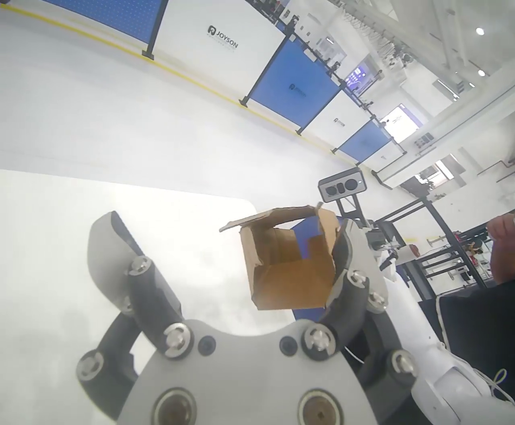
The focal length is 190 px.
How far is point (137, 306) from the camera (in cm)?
7.0
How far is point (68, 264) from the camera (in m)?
0.370
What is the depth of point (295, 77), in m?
2.985
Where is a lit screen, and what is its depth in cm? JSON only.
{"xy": [400, 124], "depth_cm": 527.5}
